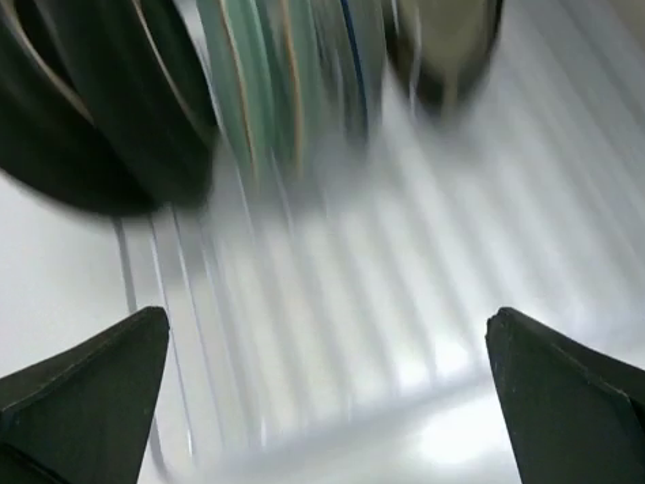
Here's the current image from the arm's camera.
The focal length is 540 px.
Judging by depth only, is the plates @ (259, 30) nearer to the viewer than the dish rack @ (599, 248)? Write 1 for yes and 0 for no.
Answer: 1
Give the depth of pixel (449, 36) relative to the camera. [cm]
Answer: roughly 31.3 cm
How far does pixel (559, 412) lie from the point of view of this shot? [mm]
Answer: roughly 102 mm
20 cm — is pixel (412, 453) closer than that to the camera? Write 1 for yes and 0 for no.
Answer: 0
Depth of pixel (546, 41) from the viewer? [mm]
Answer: roughly 389 mm
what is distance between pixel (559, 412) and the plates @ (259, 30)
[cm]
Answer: roughly 23.8 cm
